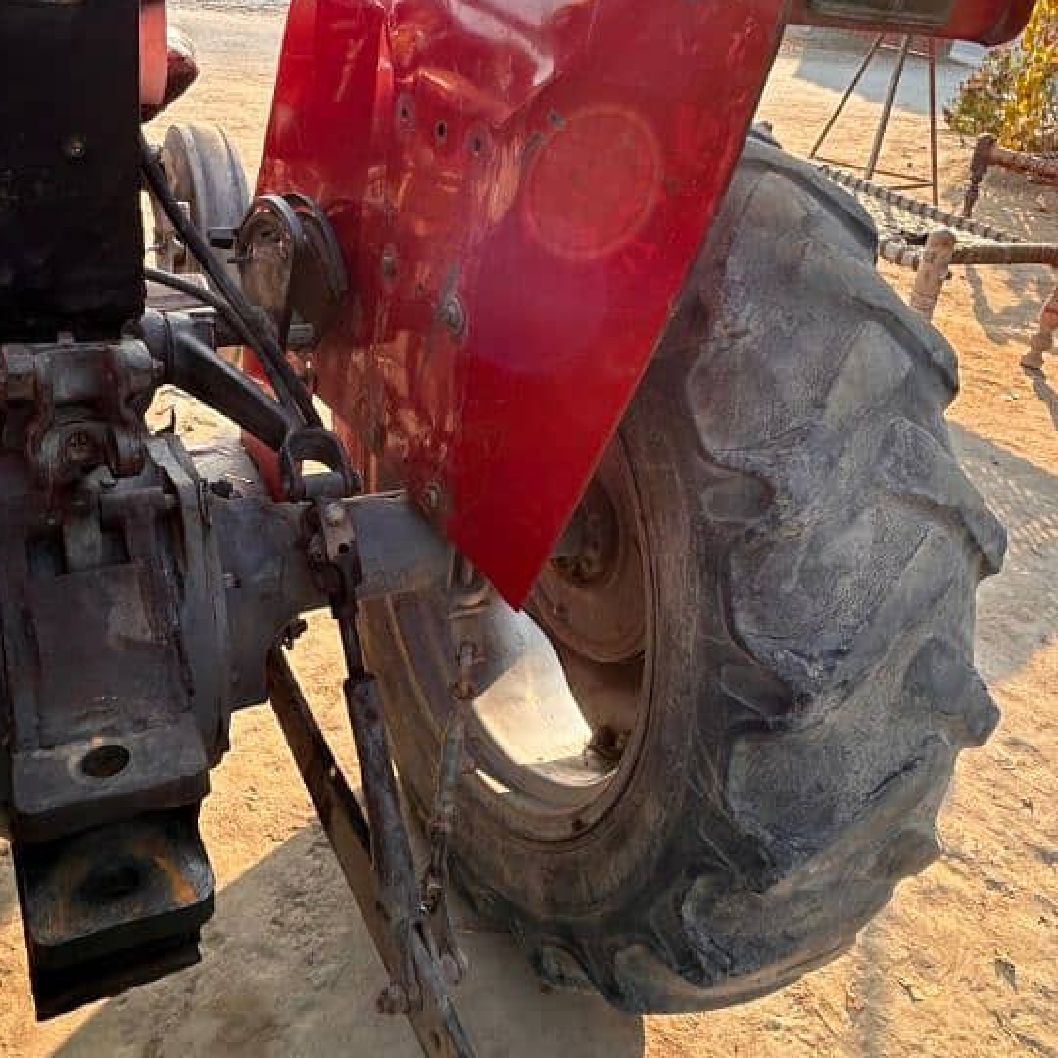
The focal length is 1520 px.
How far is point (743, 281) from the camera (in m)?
1.660
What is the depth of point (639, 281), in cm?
155.9
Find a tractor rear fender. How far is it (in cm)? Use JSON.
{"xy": [559, 142], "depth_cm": 166.6}
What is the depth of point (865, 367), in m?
1.682
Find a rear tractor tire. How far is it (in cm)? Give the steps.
Pixel: (727, 635)
Endpoints: (604, 994), (863, 212)
Size in pixels = √((863 - 604)² + (994 - 212)²) = 824 px
Physical size ≈ 92.2 cm
Depth = focal length × physical size / size in pixels = 1520 × 92.2 / 824 = 170.1 cm
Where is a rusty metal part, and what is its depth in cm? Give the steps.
Pixel: (445, 810)
Endpoints: (449, 978), (465, 641)
Size in pixels = √((465 - 449)² + (978 - 641)²) = 337 px
Physical size ≈ 40.2 cm
Depth = focal length × physical size / size in pixels = 1520 × 40.2 / 337 = 181.3 cm
